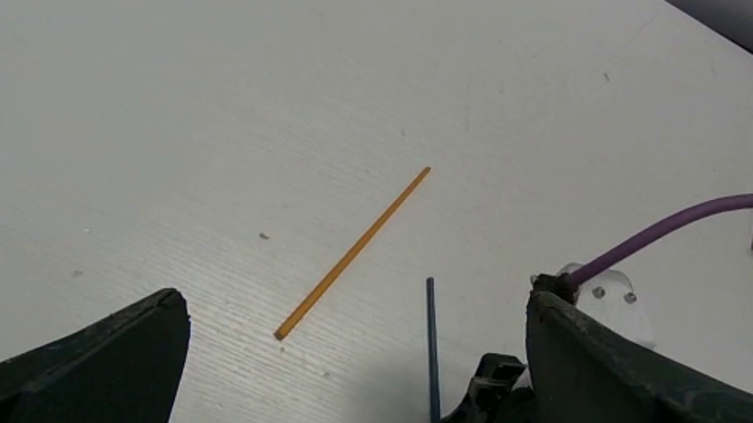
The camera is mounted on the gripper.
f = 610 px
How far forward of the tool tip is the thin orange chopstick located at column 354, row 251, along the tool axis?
I'd say 19.1 cm.

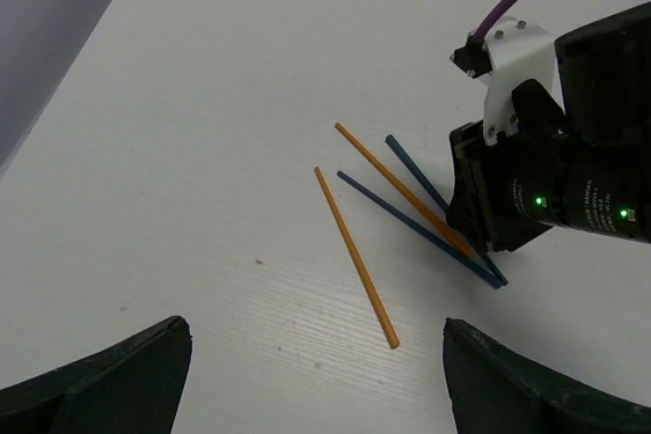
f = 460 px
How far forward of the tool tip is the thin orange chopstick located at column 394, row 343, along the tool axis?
I'd say 12.0 cm.

